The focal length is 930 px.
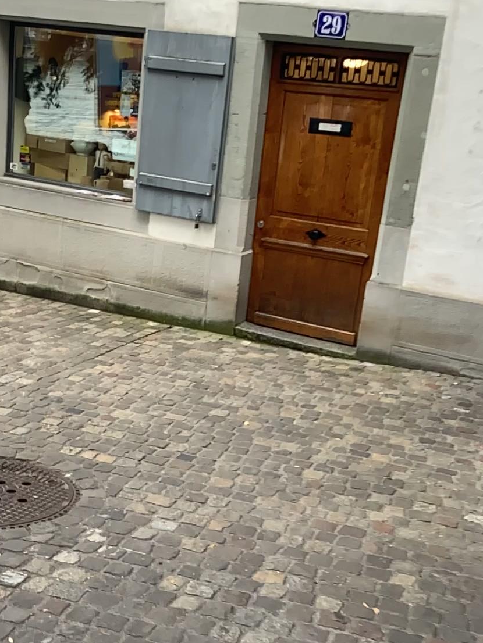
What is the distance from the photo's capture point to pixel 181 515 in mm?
3522

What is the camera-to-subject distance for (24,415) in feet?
14.6

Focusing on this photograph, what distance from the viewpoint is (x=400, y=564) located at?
3291 millimetres

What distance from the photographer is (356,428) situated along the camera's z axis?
15.8ft

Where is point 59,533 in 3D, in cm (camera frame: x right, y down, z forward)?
(-65, 76, 326)

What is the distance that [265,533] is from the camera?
3.43 meters

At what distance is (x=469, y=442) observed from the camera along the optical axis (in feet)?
15.9

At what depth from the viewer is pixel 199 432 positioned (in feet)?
14.7

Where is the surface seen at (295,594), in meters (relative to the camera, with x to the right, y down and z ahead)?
(0.18, 0.89, 2.98)

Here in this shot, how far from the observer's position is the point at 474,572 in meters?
3.28

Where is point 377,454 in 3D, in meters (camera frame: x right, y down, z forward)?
(0.65, 0.64, 4.45)

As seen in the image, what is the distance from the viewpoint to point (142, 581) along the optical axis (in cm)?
296
